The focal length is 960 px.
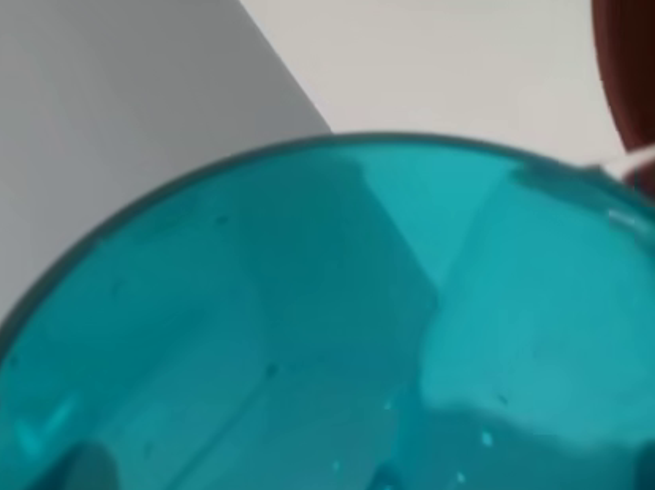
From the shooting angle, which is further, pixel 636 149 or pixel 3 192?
pixel 3 192

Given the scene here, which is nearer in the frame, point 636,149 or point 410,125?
point 636,149

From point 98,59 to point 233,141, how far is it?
72 millimetres

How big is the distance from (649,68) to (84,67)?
34.6 cm

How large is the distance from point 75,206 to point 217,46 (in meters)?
0.11

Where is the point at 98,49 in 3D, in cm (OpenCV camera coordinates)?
(-10.6, -9.0, 44.6)

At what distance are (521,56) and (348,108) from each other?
0.09m

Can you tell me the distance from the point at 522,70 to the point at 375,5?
0.06 m

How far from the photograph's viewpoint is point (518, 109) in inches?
10.62

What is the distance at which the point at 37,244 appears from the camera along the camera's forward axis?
39.8 centimetres

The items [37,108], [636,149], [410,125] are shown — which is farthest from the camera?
[37,108]

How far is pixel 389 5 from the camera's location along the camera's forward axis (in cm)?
29.9

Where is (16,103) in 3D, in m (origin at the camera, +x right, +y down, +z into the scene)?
(-0.135, -0.062, 0.420)

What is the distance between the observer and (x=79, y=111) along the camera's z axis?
16.91 inches

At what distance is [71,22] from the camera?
0.45 meters

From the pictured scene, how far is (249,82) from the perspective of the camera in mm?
467

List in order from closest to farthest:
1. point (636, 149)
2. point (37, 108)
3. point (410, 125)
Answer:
point (636, 149), point (410, 125), point (37, 108)

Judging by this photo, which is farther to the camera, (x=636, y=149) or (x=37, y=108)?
(x=37, y=108)

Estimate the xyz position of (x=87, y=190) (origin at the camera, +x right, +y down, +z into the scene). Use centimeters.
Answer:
(-10.3, -2.4, 41.6)

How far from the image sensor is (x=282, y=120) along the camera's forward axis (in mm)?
464

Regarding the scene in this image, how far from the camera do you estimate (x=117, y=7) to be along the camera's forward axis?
459 mm

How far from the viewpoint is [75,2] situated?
1.481 feet

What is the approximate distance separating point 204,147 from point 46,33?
8.8 centimetres
